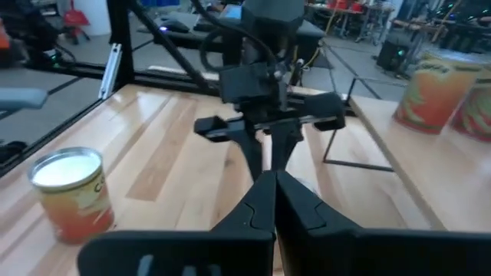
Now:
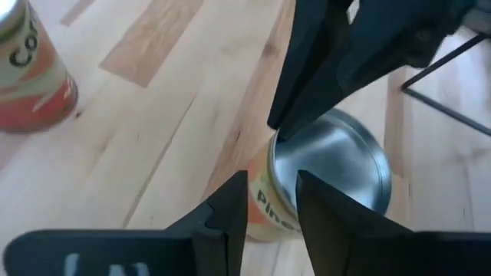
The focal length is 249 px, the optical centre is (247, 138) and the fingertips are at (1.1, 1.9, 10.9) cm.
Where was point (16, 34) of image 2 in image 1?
[97, 178]
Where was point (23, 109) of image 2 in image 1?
[89, 221]
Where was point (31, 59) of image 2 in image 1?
[101, 189]
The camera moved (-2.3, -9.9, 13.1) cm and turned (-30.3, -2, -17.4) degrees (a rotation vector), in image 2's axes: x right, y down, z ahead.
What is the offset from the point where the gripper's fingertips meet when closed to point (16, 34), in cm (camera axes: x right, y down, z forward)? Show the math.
In image 1: (97, 178)
Lens distortion: small
With the camera's turn undone = (97, 178) rotated by (30.3, 2, 17.4) degrees = (109, -8)
Disparity in x = 109 - 16 = 93 px
Pixels from centre = 109 - 247 = -138 px
Depth = (focal length × move right - pixels from centre × move ahead) / disparity = (249 × (-2.3) - (-138) × 13.1) / 93 = (-572.7 - (-1807.8)) / 93 = 1235.1 / 93 = 13.3 cm
Right of the camera ≈ -12.5 cm
Down from the camera ≈ -5.6 cm
Offset = (right, down, depth) - fingertips = (-12.5, -5.6, 13.3) - (1.1, 1.9, 10.9) = (-13.6, -7.5, 2.4) cm
Is that point where the fingertips would close? no
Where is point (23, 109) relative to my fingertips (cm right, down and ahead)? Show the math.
In image 1: (89, 221)
Lens distortion: small
With the camera's turn undone = (89, 221) rotated by (30.3, 2, 17.4) degrees = (101, 37)
Disparity in x = 101 - 23 = 78 px
Pixels from centre = 101 - 247 = -146 px
Depth = (focal length × move right - pixels from centre × move ahead) / disparity = (249 × (-2.3) - (-146) × 13.1) / 78 = (-572.7 - (-1912.6)) / 78 = 1339.9 / 78 = 17.2 cm
Right of the camera ≈ -15.7 cm
Down from the camera ≈ -2.1 cm
Offset = (right, down, depth) - fingertips = (-15.7, -2.1, 17.2) - (1.1, 1.9, 10.9) = (-16.8, -4.0, 6.3) cm
Is that point where the fingertips would close? no
